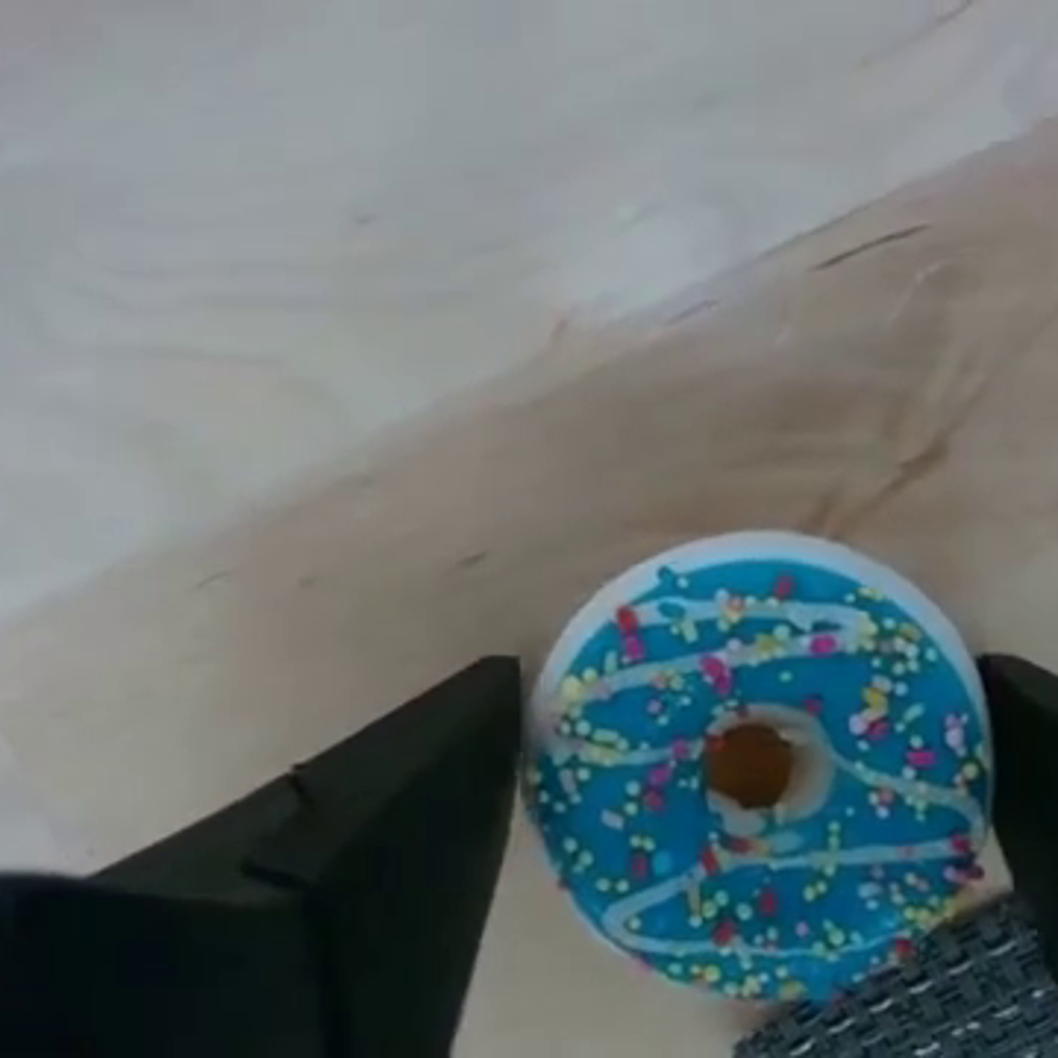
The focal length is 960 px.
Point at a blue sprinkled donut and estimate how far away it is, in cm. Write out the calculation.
Location: (756, 633)
Opposite edges: (527, 765), (991, 765)
Span in the image = 991 - 527 = 464 px
Real span ≈ 4.4 cm
Depth = focal length * real span / span in the image = 960 * 4.4 / 464 = 9.1 cm
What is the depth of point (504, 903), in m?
0.11
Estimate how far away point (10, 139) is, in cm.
10.1
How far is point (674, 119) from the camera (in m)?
0.10
